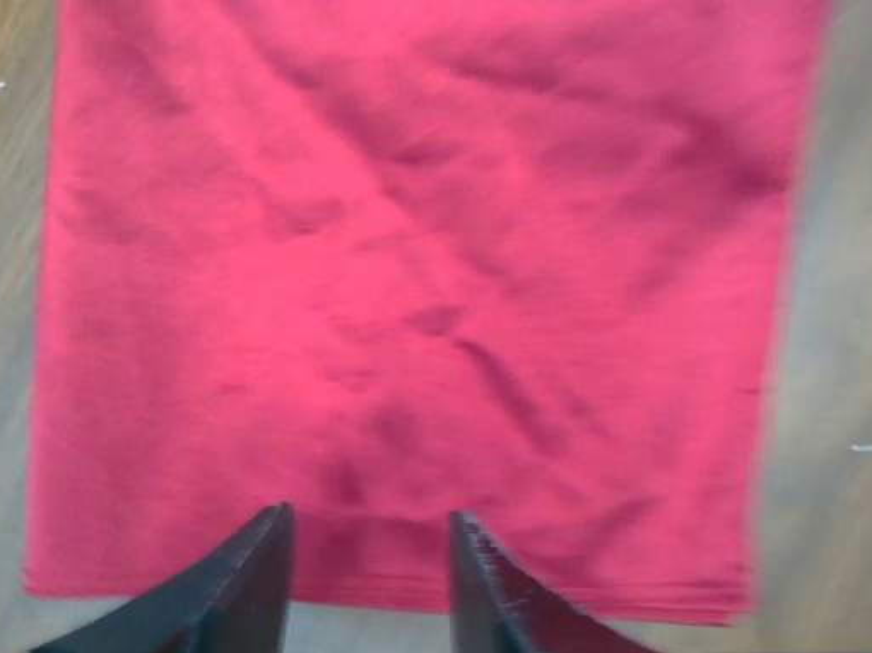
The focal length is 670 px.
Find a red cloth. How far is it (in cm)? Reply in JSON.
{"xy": [392, 264], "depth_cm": 21.2}
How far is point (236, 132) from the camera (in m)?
0.209
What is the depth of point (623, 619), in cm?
22.1
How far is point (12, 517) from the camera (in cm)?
20.8
